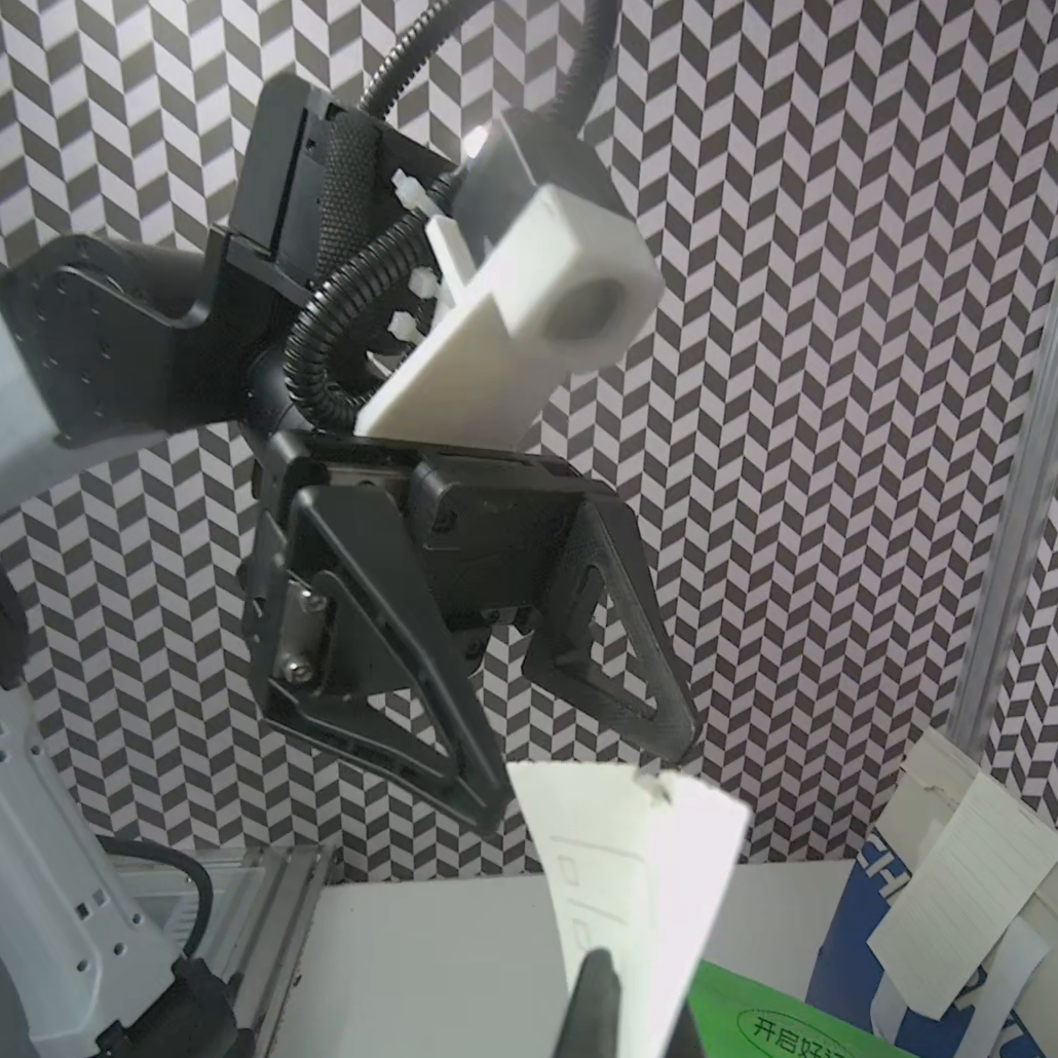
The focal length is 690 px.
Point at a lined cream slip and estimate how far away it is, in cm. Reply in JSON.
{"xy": [967, 896], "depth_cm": 42.7}
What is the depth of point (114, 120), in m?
0.511
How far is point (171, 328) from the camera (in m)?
0.237
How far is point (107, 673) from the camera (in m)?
0.646
